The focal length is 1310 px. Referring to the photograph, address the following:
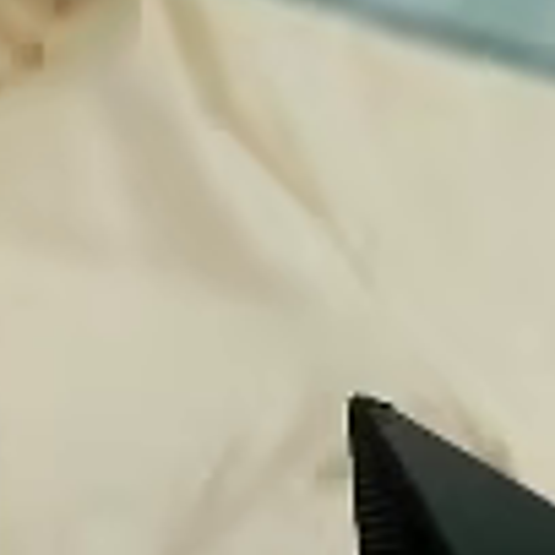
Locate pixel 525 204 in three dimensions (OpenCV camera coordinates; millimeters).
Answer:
(76, -23, 406)

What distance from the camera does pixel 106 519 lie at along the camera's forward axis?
33.0 centimetres

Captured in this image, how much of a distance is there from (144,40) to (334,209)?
8.2 centimetres

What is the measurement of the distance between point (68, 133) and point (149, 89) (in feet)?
0.072

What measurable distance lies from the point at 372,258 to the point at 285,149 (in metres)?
0.051

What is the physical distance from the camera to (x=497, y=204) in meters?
0.398

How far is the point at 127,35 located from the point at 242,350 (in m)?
0.094

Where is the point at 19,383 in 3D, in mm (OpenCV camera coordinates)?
(-59, 24, 298)

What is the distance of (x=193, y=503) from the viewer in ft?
1.135

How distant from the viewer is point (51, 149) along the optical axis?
0.931ft

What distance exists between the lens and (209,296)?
12.91 inches

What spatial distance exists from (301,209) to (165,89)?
0.059m

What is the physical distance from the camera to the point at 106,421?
31.9 cm

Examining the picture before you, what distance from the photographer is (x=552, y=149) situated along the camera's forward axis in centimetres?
40.8

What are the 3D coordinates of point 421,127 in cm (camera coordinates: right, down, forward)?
(4.0, -4.2, 36.7)

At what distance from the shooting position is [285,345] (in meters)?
0.351

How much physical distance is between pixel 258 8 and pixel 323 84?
28 mm

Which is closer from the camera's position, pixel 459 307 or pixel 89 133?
pixel 89 133

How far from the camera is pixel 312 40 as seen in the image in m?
0.335

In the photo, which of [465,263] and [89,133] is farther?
[465,263]
